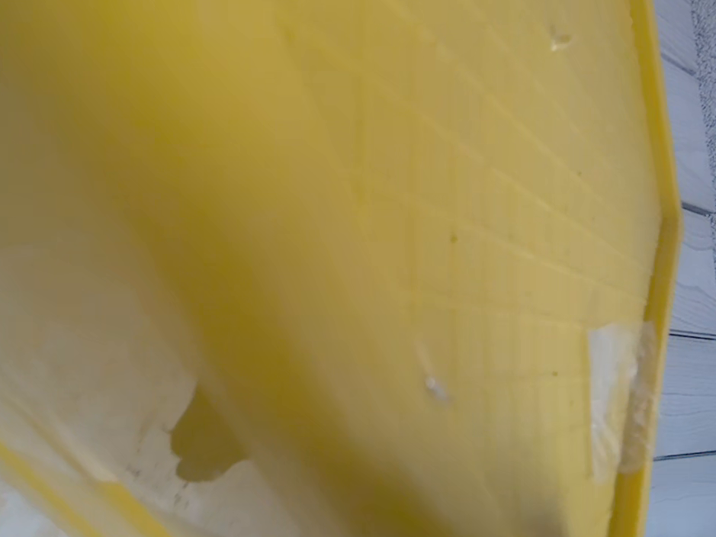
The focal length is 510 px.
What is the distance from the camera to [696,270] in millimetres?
559

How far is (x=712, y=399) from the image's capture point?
0.590m

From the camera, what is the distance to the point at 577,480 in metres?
0.106

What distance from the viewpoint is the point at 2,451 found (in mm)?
200

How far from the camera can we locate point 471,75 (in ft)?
0.239

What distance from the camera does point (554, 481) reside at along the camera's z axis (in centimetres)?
9.8

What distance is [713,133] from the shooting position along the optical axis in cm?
52.4
